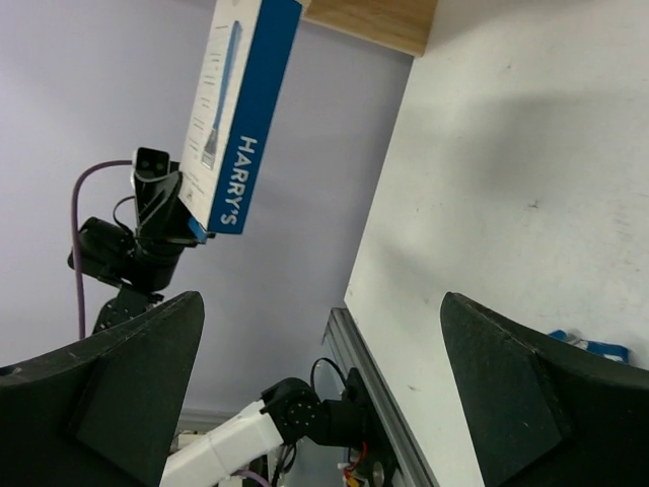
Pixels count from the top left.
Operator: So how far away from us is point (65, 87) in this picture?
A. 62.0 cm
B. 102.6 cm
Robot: A.
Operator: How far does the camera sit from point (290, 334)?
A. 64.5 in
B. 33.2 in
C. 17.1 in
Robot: B.
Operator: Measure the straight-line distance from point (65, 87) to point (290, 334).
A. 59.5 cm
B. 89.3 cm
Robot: A.
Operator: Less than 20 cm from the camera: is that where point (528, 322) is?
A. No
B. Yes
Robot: A.
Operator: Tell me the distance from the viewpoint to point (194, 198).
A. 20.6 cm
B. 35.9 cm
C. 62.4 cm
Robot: B.
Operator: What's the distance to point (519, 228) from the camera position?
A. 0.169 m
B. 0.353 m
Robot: B.
